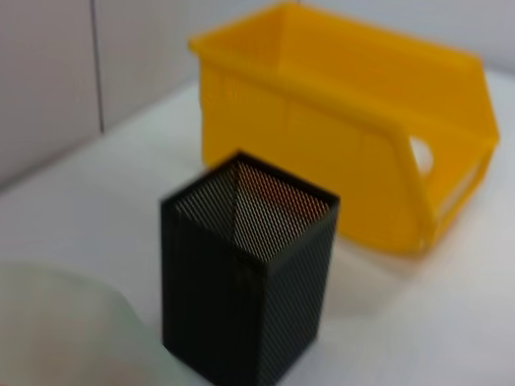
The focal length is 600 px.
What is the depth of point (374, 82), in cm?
52.6
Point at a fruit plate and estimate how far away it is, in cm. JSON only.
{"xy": [24, 316], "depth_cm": 34.1}
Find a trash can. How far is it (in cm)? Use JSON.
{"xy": [225, 278], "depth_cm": 30.5}
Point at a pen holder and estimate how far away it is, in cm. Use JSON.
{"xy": [245, 283], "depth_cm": 29.8}
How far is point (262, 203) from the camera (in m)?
0.366
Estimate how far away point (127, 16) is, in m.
0.551
